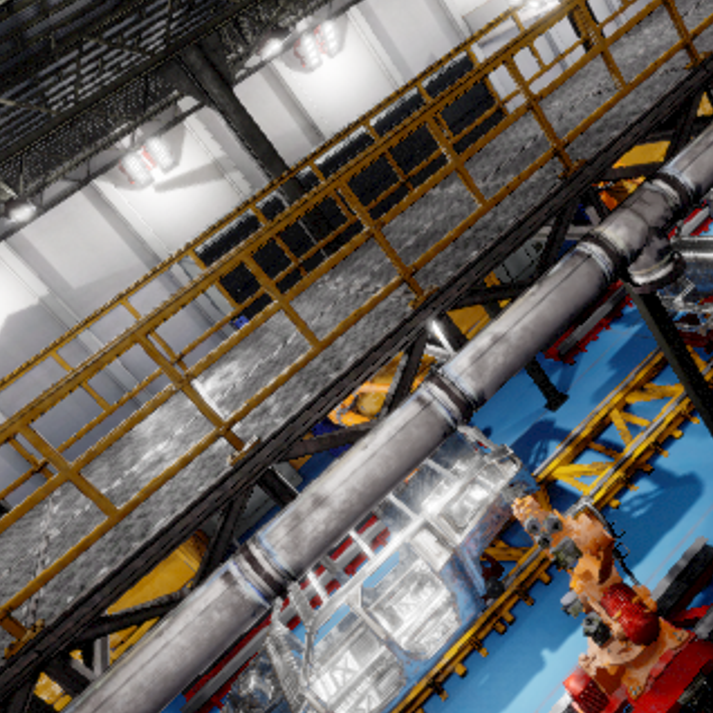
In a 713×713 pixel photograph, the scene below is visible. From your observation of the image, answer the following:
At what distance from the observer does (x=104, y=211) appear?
27787mm

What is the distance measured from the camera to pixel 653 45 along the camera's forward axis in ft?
29.0

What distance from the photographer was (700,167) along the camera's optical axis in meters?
6.47

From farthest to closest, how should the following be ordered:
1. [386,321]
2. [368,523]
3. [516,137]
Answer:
[368,523] → [516,137] → [386,321]

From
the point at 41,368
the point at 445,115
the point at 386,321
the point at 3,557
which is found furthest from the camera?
the point at 41,368

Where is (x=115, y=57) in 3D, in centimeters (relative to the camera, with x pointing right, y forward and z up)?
(-523, 1670, 673)

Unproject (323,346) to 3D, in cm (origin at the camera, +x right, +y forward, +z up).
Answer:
(-23, 618, 10)

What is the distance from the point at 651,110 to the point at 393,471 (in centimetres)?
444

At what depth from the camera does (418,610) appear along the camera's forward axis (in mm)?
9155

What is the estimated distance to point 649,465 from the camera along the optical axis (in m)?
9.00

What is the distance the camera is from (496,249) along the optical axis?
21.4 ft

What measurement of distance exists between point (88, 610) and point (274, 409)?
6.70 ft

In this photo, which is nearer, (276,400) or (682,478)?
(276,400)

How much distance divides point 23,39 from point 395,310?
8423mm

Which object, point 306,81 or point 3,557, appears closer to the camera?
point 3,557

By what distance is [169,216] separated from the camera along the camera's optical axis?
1121 inches

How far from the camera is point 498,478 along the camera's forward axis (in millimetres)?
8268

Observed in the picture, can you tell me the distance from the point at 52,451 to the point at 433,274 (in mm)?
3456

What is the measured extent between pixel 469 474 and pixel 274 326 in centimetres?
301

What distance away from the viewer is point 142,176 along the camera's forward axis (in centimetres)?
2756

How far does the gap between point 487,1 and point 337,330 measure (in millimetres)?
27242

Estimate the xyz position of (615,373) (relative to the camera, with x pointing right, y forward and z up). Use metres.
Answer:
(4.25, 11.22, -0.26)

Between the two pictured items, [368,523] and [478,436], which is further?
[368,523]
